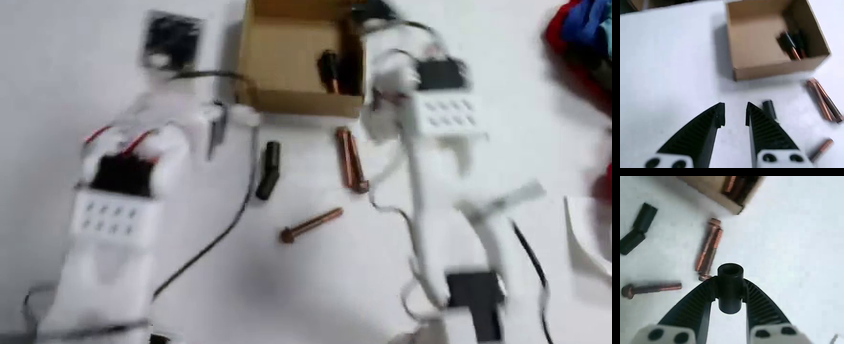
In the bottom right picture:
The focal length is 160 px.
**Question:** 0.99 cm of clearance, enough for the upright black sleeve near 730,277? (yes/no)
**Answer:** No

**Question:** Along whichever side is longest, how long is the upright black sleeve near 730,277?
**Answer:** 4.3 cm

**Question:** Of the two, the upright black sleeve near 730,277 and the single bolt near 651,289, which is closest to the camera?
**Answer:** The upright black sleeve

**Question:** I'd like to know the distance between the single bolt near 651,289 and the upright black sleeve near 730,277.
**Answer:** 14.0 cm

